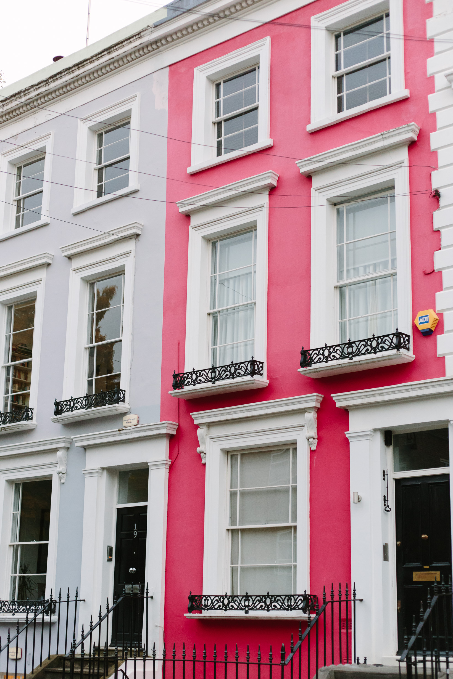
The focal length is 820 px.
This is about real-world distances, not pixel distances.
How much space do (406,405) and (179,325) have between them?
4.16 meters

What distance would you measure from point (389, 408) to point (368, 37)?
5.46 meters

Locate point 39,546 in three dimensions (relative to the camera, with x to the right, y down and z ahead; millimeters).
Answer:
(-3173, 3516, 13992)

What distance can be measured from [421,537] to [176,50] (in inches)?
358

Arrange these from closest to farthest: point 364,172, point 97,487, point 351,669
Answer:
point 351,669
point 364,172
point 97,487

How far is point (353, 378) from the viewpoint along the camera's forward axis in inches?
412

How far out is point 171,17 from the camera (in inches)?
552

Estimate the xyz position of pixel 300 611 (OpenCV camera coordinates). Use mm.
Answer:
(912, 3351, 10117)

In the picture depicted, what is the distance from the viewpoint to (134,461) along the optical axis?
1265cm

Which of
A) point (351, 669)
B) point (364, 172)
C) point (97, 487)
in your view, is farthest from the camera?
point (97, 487)

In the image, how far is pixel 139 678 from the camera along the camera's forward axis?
11195 millimetres

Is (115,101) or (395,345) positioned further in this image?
(115,101)

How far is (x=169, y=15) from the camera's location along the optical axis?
14.1 m

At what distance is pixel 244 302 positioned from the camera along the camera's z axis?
12219 mm

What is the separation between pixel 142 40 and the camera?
14445mm

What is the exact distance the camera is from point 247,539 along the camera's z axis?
1130 centimetres

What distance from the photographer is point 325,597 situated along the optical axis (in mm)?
9453

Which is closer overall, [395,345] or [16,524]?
[395,345]

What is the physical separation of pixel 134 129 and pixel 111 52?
66.0 inches

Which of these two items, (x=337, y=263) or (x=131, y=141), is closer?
(x=337, y=263)

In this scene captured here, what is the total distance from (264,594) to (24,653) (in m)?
4.32

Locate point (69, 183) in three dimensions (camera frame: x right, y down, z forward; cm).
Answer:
(-290, -289, 1524)

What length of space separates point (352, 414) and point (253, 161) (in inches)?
171
